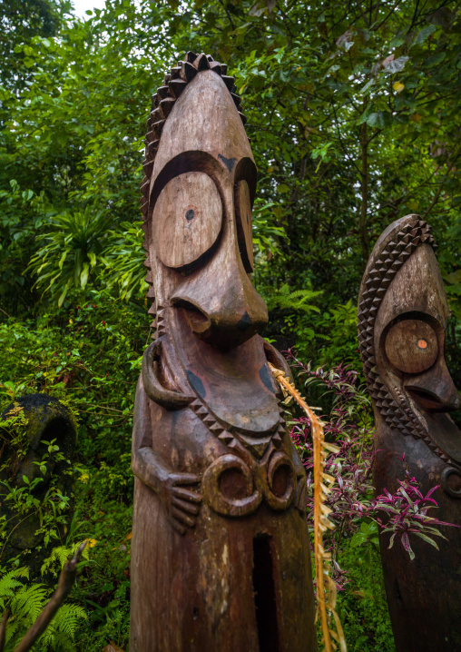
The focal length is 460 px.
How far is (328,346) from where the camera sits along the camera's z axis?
4.75 meters

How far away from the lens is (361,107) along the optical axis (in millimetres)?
4668

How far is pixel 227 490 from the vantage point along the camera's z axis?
50.7 inches

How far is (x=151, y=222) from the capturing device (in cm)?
183

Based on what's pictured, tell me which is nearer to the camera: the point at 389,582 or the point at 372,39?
the point at 389,582

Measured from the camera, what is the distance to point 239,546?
48.9 inches

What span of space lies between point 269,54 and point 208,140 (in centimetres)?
246

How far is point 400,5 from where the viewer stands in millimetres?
4727

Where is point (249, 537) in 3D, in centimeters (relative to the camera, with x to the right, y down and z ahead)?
(5, 58, 126)

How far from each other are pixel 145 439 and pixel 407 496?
106 cm

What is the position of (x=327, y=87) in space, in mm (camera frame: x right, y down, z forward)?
(816, -2011, 3891)

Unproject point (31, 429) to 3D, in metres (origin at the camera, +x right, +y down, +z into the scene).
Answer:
(-1.03, 0.53, 2.37)

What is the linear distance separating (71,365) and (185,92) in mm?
2114

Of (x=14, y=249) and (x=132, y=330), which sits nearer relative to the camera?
(x=132, y=330)

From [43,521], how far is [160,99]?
2.02 meters

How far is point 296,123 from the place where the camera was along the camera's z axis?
490 centimetres

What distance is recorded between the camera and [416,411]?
2266 millimetres

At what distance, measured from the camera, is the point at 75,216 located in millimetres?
4543

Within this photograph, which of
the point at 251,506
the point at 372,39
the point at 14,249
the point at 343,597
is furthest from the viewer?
the point at 14,249

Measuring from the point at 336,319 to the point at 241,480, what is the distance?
3.39 meters

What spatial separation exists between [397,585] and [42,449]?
185cm

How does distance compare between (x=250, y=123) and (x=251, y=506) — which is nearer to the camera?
(x=251, y=506)

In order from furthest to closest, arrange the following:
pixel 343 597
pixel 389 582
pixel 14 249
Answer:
pixel 14 249 > pixel 343 597 > pixel 389 582
